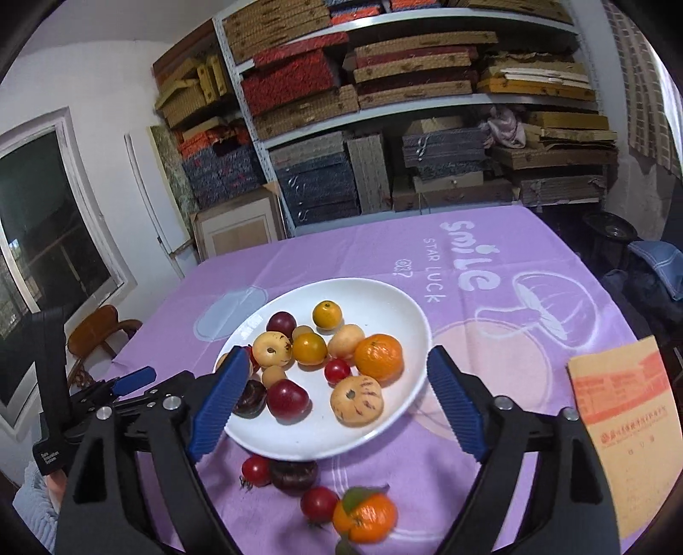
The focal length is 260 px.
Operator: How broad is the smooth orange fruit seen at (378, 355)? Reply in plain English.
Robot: The smooth orange fruit seen at (378, 355) measures 1.8 inches across.
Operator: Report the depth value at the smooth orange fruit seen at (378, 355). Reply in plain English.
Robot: From the lens, the smooth orange fruit seen at (378, 355) is about 9.2 inches away.
